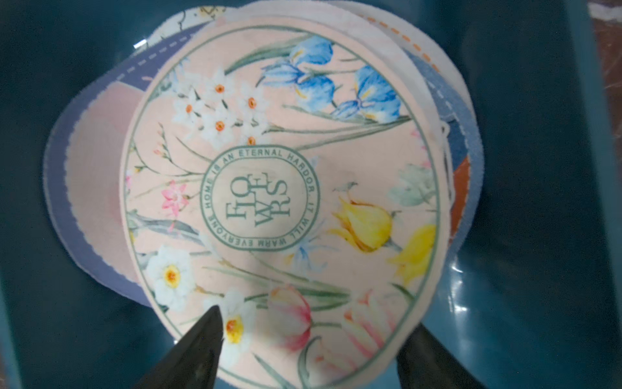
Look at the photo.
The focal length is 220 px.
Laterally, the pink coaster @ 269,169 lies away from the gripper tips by 2 cm left.
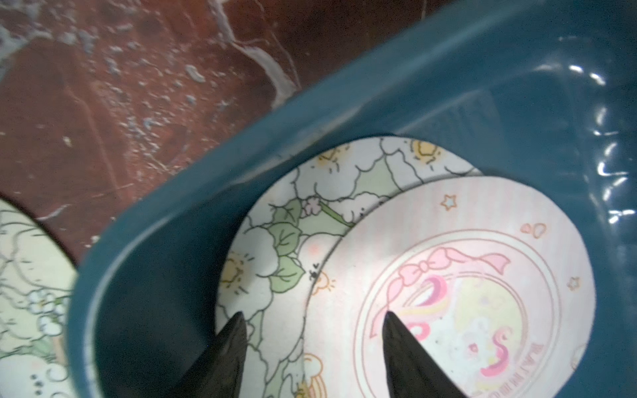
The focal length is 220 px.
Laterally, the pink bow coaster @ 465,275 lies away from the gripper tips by 8 cm right.
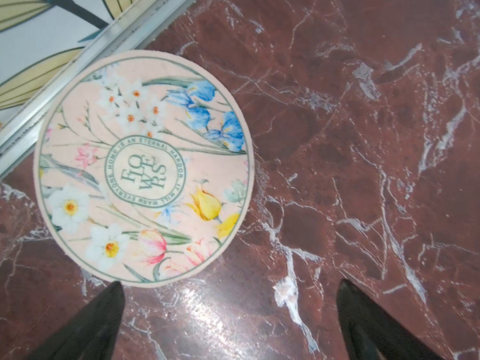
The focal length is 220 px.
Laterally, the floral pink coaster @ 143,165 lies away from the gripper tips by 7 cm left.
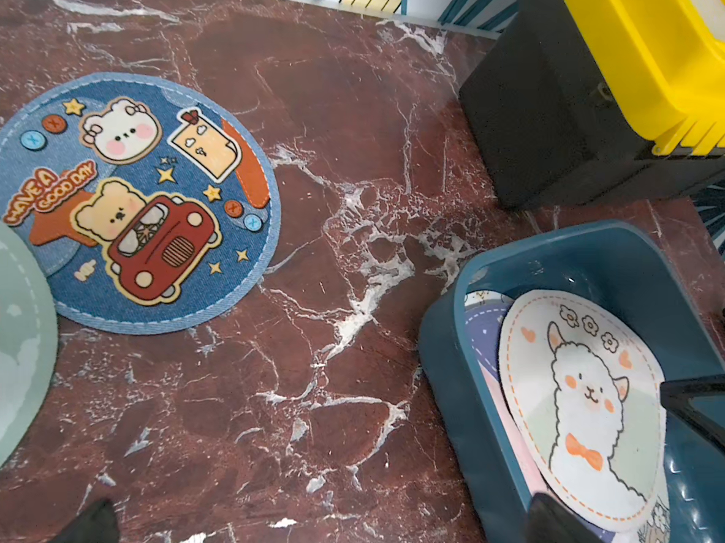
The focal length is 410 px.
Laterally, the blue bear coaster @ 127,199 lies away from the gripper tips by 13 cm left.
